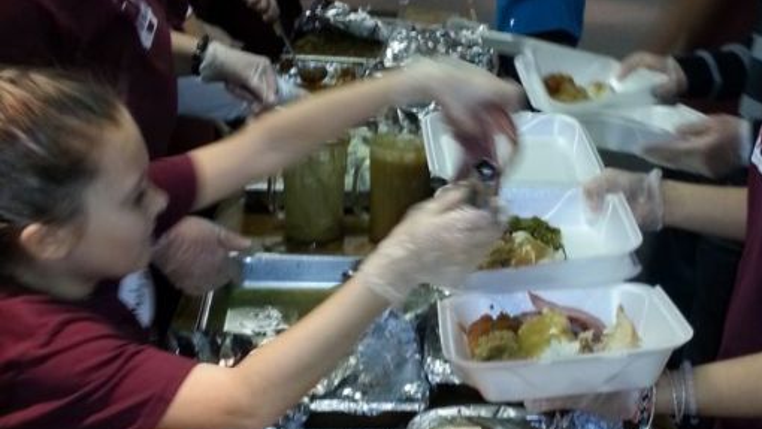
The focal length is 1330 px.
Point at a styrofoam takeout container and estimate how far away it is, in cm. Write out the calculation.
Location: (568, 369)
Edge pixels: (445, 352), (691, 334)
Size in the image = sqrt((691 - 445)**2 + (352 - 334)**2) = 247 px
Physical size ~ 25.2 cm
Depth = focal length * physical size / size in the image = 1330 * 25.2 / 247 = 135.7 cm
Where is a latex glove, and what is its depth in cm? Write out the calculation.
Location: (432, 245)
Edge pixels: (365, 283), (495, 210)
Size in the image = sqrt((495 - 365)**2 + (283 - 210)**2) = 149 px
Physical size ~ 14.5 cm
Depth = focal length * physical size / size in the image = 1330 * 14.5 / 149 = 129.4 cm
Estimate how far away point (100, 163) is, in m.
1.247
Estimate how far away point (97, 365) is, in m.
1.207
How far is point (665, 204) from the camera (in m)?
1.771
